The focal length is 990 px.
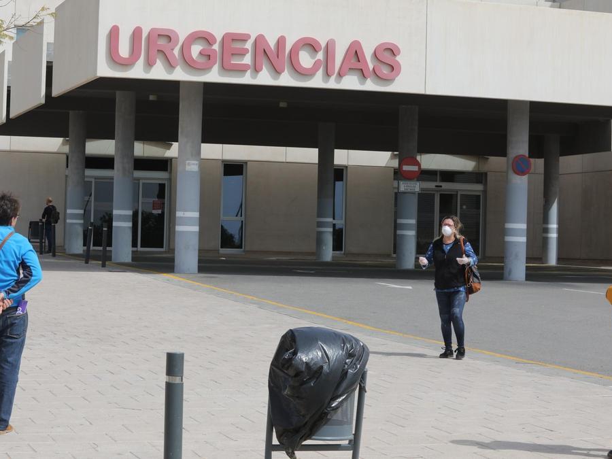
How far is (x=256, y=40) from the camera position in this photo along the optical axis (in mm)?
21099

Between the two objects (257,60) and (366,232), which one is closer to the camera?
(257,60)

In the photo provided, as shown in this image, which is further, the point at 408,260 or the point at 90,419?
the point at 408,260

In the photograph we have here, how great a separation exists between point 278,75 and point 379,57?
92.8 inches

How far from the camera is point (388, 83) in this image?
22044 millimetres

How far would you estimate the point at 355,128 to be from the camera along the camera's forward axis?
35662mm

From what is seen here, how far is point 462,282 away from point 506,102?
16.2 m

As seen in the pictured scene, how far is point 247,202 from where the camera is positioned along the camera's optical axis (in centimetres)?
3997

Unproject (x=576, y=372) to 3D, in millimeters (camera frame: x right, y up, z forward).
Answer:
(2869, -1513, 10576)

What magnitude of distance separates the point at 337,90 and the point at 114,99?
751 centimetres

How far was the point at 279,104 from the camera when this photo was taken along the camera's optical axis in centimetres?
3012

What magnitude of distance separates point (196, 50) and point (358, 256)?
20.1 m

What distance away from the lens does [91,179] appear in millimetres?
37855

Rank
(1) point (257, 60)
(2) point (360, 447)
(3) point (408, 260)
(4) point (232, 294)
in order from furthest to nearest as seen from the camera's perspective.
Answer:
(3) point (408, 260), (1) point (257, 60), (4) point (232, 294), (2) point (360, 447)

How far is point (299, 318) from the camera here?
14.1 metres

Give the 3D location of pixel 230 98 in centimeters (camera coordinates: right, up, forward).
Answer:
(-213, 373, 2794)

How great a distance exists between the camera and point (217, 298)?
1673 cm

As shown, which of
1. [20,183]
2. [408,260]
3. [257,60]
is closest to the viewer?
[257,60]

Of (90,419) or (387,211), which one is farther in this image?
(387,211)

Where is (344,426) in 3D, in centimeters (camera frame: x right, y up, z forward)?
(21, -107, 538)

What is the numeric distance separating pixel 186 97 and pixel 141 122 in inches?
466

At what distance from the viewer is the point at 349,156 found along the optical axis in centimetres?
4107

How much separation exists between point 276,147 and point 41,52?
1495 cm
